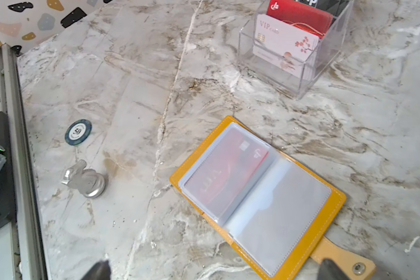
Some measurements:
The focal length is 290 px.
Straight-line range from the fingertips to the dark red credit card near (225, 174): twenty-two centimetres.
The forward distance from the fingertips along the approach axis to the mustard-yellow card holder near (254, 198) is sixteen centimetres.
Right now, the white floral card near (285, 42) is thirty-one centimetres from the gripper tips.
